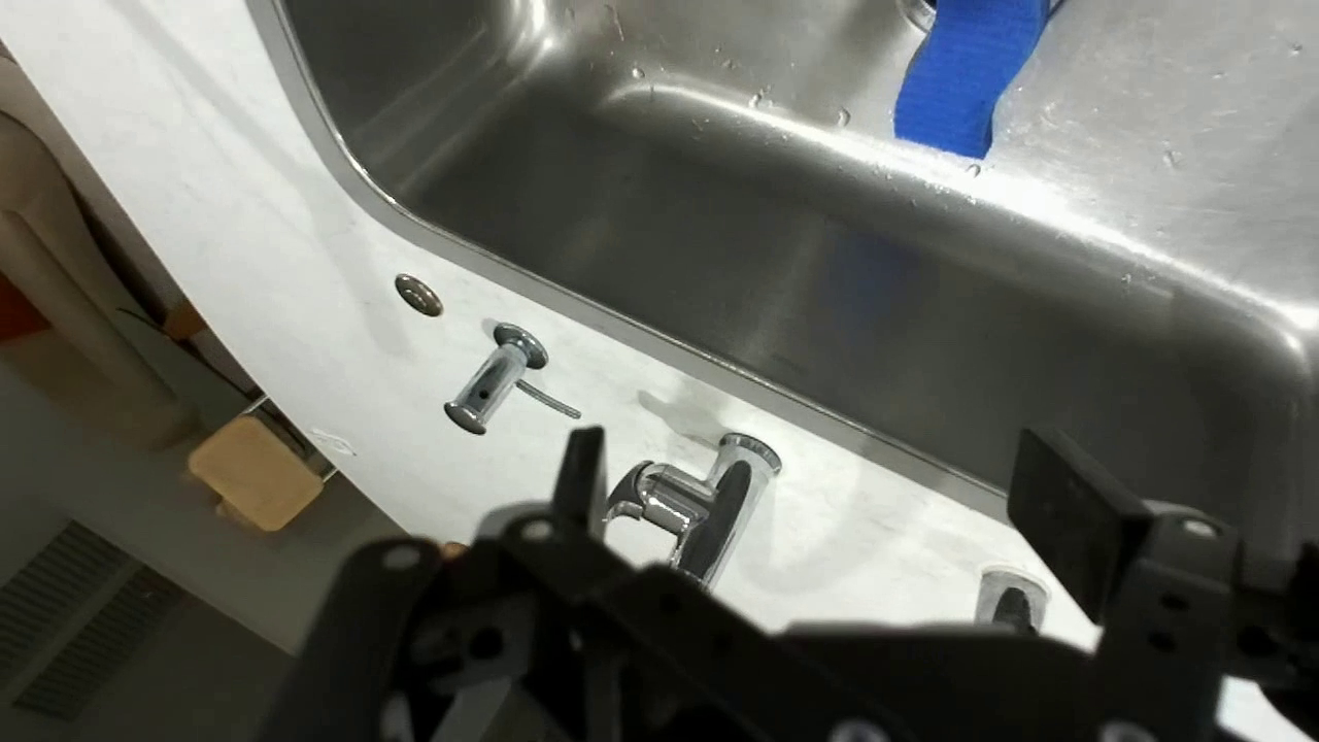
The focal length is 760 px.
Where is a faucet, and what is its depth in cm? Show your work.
Location: (698, 508)
Opposite edges: (638, 465), (743, 527)
Span in pixels = √((743 − 638)² + (527 − 465)²) = 122 px
Real span ≈ 8.7 cm
Distance = focal length × real span / span in pixels = 760 × 8.7 / 122 = 54.2 cm
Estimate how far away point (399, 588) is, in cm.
10.1
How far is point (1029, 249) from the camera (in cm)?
57.1
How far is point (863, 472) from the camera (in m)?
0.531
